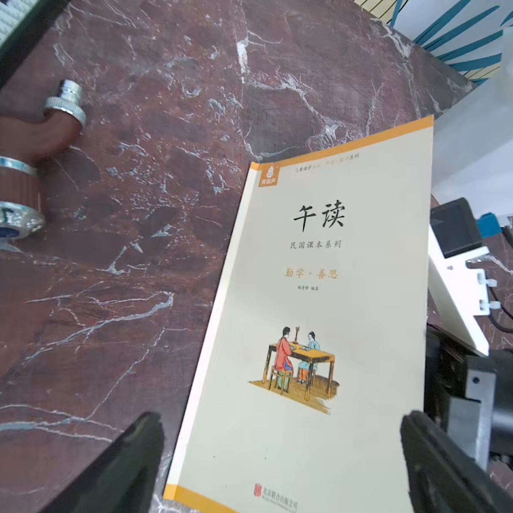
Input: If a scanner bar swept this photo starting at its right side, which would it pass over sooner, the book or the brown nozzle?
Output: The book.
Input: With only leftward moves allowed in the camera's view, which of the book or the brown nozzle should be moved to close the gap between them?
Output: The book.
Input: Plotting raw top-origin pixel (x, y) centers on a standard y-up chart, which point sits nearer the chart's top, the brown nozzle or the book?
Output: The book.
